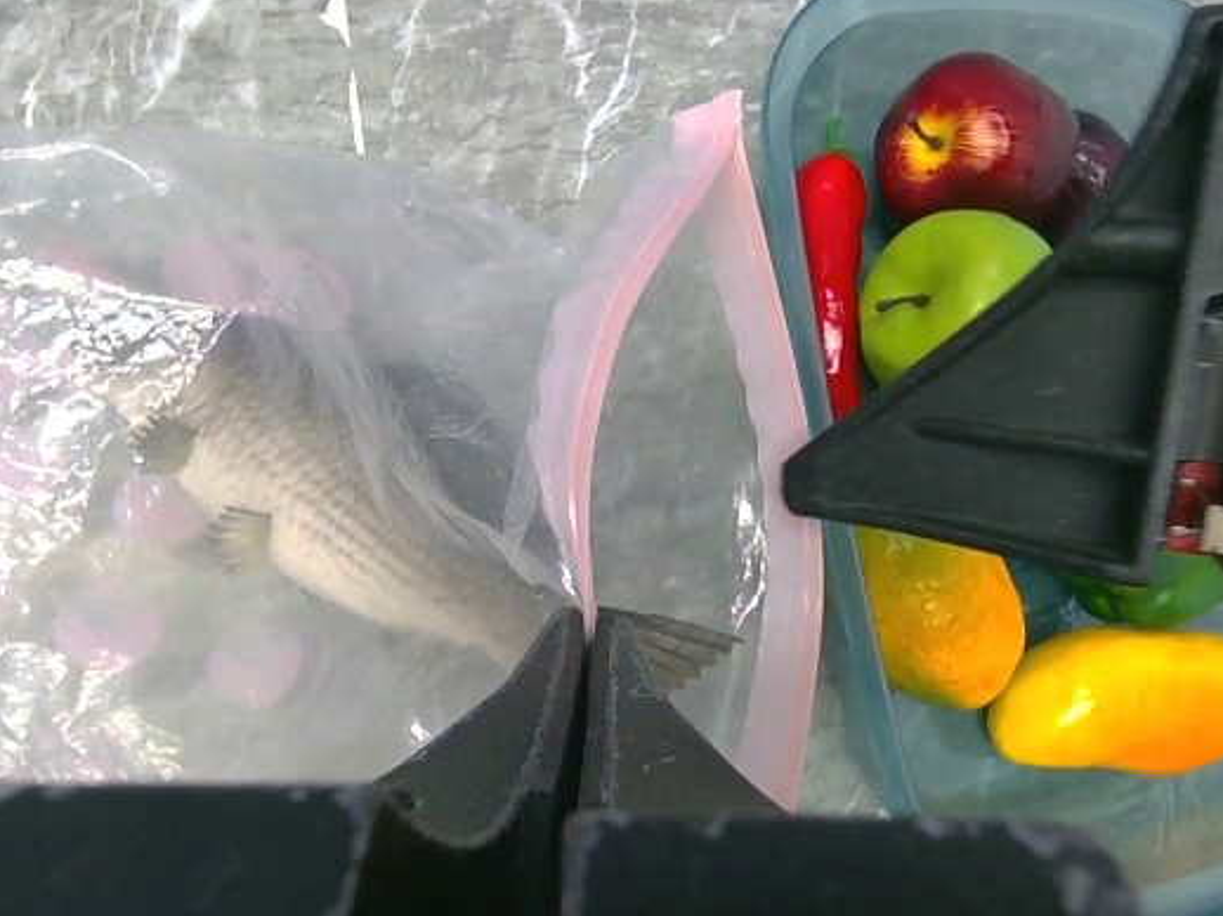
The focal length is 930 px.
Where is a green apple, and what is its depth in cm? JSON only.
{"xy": [959, 258], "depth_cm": 33.3}
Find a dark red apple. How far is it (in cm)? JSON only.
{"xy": [976, 135], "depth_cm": 35.2}
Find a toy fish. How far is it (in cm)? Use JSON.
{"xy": [284, 478], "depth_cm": 31.8}
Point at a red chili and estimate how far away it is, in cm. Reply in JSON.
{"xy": [829, 182], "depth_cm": 37.5}
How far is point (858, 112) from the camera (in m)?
0.405
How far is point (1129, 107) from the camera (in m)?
0.461
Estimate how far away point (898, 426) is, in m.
0.199
